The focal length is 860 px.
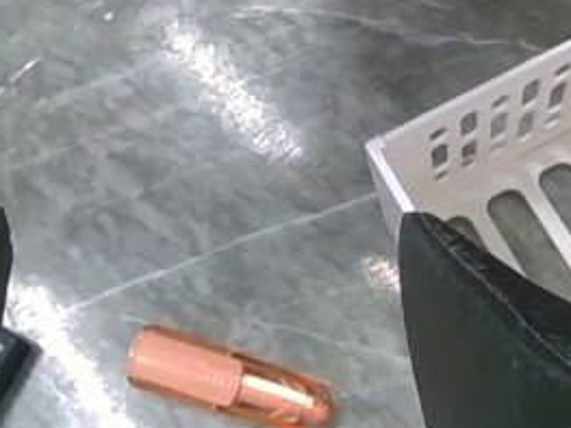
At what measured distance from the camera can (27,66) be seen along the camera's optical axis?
0.428m

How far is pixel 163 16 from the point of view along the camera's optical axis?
0.421 meters

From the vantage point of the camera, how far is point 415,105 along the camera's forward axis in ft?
1.248

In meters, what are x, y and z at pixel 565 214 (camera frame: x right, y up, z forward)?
(0.112, 0.001, 0.353)

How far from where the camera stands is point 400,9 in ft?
1.298

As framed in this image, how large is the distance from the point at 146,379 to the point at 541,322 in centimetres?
27.7

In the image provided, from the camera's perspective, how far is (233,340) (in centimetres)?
36.5

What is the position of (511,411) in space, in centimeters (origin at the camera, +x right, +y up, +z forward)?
(2.3, -2.0, 9.2)

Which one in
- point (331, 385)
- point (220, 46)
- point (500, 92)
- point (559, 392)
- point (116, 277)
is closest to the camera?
point (559, 392)

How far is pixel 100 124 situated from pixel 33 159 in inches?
1.47

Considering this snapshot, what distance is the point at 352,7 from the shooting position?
1.315 feet

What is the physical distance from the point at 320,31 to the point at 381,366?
0.156 meters

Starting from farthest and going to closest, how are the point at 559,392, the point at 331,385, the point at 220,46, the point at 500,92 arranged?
the point at 220,46
the point at 331,385
the point at 500,92
the point at 559,392

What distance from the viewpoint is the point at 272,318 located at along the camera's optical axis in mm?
365

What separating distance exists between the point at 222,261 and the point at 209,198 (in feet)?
0.098

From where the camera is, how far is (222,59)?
406mm

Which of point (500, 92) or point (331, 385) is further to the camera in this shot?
point (331, 385)

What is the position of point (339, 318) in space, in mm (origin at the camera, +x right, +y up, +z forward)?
(22, -42, 359)

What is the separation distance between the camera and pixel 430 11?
39.3 centimetres

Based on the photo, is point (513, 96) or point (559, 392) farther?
point (513, 96)

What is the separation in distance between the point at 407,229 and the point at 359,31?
26.9 cm

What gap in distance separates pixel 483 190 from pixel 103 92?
0.186 meters
